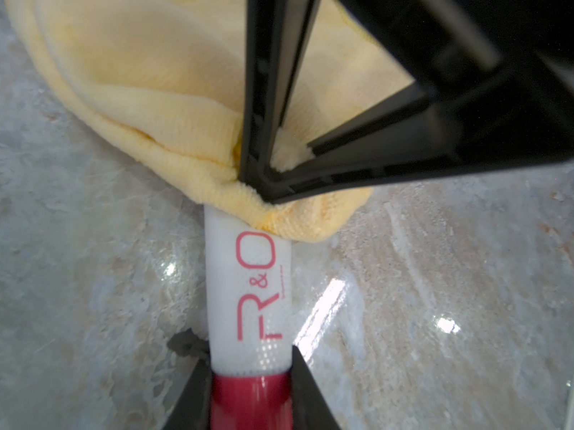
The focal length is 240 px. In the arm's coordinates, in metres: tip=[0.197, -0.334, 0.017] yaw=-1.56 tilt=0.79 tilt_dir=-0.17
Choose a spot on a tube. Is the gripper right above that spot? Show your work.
Tube: pixel (248, 290)
Spot straight below the gripper: (252, 352)
Offset right in the picture ≈ -0.006 m
Offset up in the picture ≈ 0.022 m
Picture right, in the arm's axes = (cos(yaw), sin(yaw)) = (cos(-1.56), sin(-1.56)) = (0.011, -1.000)
Picture up, in the arm's axes = (-sin(yaw), cos(yaw)) = (1.000, 0.011)
Move = offset right · picture right + offset up · picture up = -0.006 · (0.011, -1.000) + 0.022 · (1.000, 0.011) = (0.022, 0.006) m
Goal = tip + move = (0.197, -0.334) + (0.022, 0.006) = (0.219, -0.328) m
Length of the move = √(0.022² + 0.006²) = 0.023 m
Lined up (within 0.02 m)? 0.023 ≥ 0.02, so no
